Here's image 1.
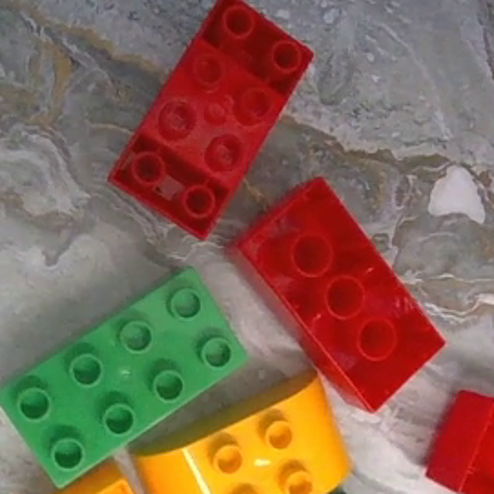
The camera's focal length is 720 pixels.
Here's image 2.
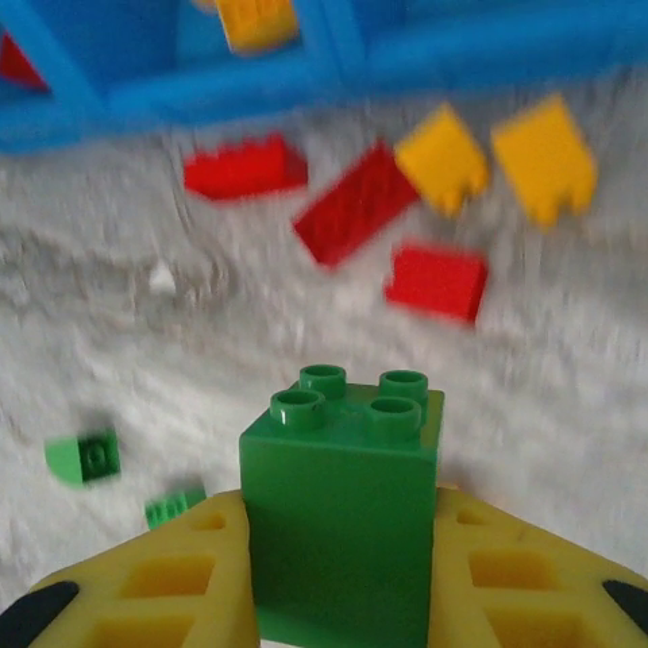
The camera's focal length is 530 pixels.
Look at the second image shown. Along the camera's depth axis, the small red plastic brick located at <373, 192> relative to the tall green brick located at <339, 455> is farther.
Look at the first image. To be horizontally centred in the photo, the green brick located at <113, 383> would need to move right.
